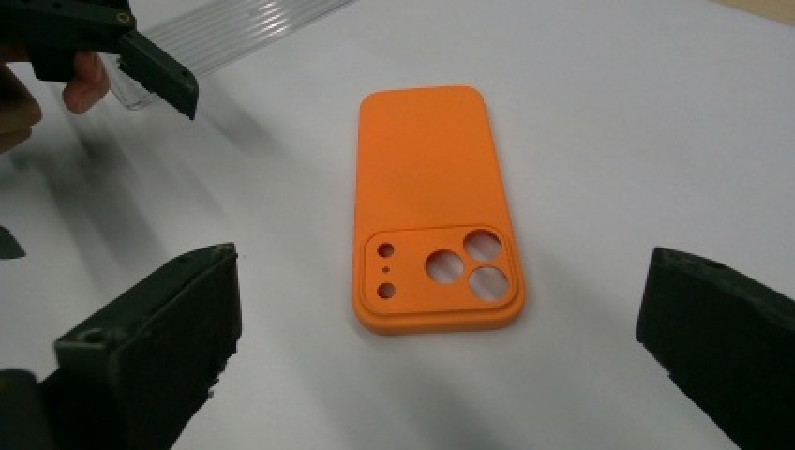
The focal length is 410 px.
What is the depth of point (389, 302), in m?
0.172
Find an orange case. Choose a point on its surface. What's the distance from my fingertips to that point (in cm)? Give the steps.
Where the fingertips would meet: pixel (429, 256), depth ≈ 11.2 cm
Orange case: pixel (432, 212), depth ≈ 19.7 cm
Ahead = object depth - fingertip depth = 19.7 - 11.2 = 8.5 cm
Right of the fingertips ≈ 0.8 cm
Down from the fingertips ≈ -1.5 cm
Total distance = √(ahead² + right² + down²) = √(8.5² + 0.8² + (-1.5)²) = 8.7 cm
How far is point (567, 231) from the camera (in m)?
0.199
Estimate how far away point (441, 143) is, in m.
0.222
